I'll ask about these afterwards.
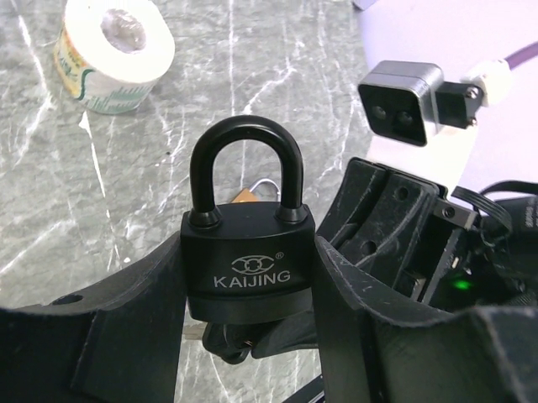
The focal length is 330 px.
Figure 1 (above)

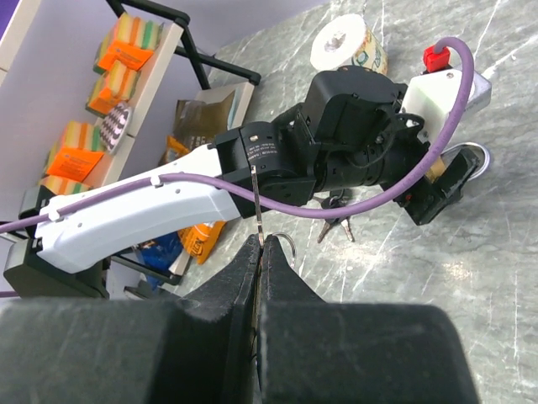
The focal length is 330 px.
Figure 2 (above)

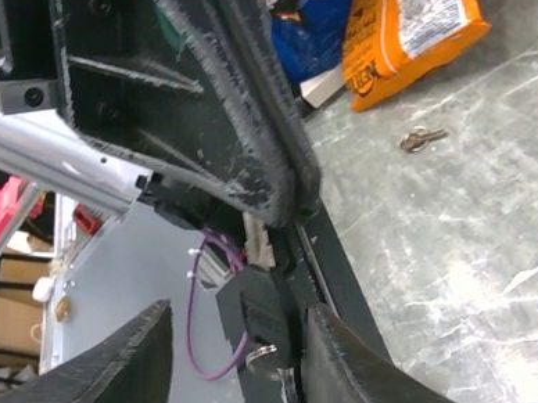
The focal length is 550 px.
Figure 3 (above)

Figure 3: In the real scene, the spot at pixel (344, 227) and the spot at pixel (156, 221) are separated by thirty-eight centimetres, point to point.
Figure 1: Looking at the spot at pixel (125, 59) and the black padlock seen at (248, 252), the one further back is the spot at pixel (125, 59).
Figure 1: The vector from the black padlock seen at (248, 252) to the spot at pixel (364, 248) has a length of eight centimetres.
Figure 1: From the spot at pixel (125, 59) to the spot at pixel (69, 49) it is five centimetres.
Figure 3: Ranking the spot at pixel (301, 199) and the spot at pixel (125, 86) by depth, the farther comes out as the spot at pixel (125, 86).
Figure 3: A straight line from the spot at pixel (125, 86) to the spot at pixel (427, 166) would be thirty-six centimetres long.
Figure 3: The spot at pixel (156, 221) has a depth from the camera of eighty-two centimetres.
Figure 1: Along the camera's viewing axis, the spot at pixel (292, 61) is fifty-nine centimetres out.
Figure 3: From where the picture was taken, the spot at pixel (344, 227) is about fifty-two centimetres away.
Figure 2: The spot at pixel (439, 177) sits thirty-five centimetres from the camera.
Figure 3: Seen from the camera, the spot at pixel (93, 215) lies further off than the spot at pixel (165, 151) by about eighty-six centimetres.
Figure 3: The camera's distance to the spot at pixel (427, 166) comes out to forty-eight centimetres.
